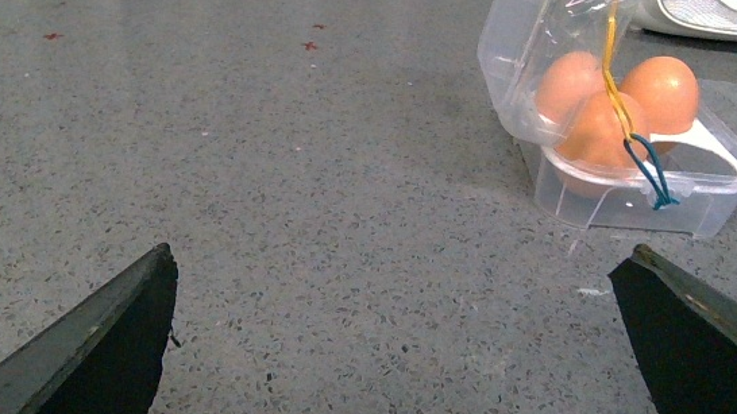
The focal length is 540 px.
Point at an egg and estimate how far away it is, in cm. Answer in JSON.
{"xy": [664, 85], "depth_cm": 28.2}
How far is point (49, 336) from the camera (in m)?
0.073
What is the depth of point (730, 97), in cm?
41.3
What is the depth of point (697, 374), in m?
0.081
